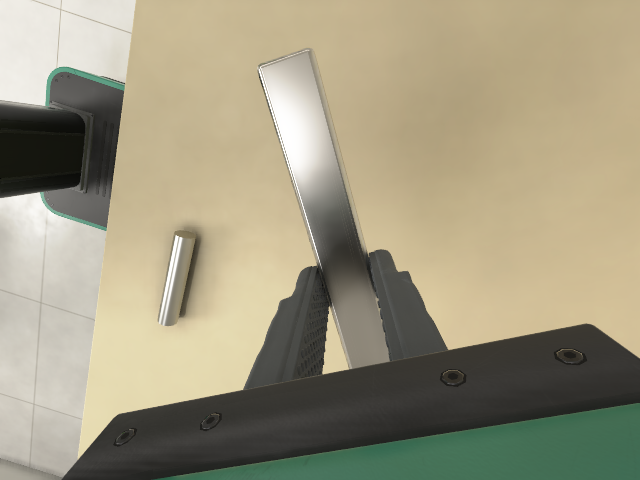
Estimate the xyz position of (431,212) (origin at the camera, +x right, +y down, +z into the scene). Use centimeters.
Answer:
(12.3, -3.0, 36.0)

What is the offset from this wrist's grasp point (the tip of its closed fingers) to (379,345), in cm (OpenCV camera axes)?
(1.8, 3.8, 0.1)

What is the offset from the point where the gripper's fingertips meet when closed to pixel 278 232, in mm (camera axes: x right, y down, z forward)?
(-64, -30, 195)

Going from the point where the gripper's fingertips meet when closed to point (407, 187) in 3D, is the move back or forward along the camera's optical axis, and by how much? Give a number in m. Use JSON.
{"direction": "forward", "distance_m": 0.170}

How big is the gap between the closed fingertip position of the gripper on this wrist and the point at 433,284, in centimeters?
23.3

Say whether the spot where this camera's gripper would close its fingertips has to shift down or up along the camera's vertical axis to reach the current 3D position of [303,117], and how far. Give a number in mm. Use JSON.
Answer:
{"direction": "up", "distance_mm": 79}

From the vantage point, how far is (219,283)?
15.87 inches

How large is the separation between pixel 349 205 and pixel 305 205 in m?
0.02

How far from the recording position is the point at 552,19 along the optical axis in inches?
11.90

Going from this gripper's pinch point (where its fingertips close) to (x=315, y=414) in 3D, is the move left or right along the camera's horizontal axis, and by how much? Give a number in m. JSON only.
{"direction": "left", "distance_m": 0.017}

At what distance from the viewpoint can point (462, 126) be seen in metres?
0.33

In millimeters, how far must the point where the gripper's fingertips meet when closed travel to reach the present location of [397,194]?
200

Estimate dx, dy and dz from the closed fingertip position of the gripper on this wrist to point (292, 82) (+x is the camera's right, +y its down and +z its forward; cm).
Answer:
(-2.9, -9.4, -3.4)

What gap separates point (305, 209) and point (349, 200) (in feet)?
0.07

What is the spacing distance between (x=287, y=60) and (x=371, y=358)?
16.1 cm

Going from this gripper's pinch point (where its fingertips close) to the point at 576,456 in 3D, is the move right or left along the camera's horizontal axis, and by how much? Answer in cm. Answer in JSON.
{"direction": "right", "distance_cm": 1.7}

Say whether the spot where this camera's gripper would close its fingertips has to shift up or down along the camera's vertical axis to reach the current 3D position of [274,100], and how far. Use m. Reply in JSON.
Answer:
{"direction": "up", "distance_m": 0.087}

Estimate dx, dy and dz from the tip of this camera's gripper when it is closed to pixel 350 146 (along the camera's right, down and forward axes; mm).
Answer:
(16, -121, 163)

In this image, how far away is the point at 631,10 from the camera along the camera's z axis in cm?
29.6

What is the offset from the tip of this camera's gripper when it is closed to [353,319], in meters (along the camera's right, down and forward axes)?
(0.003, 0.023, -0.003)
